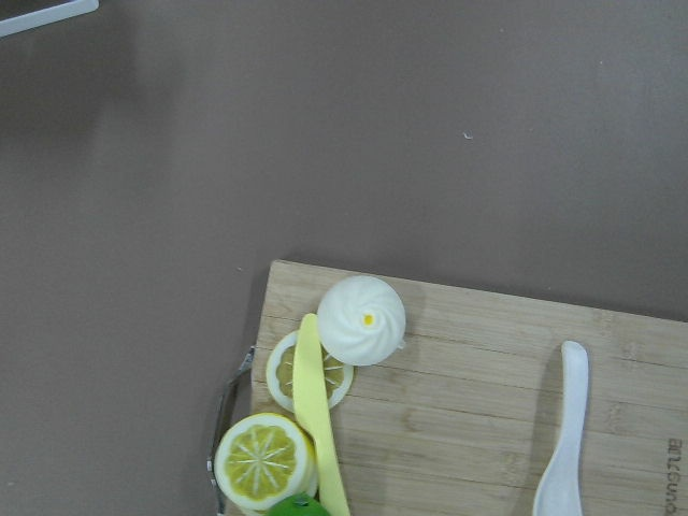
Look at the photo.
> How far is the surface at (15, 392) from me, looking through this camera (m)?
0.340 meters
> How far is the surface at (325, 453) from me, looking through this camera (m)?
0.327 meters
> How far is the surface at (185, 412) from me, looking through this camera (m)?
0.347 meters
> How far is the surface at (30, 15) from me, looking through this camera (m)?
0.362 meters
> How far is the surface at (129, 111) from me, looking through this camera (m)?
0.371 meters
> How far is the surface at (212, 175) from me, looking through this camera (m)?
0.369 meters
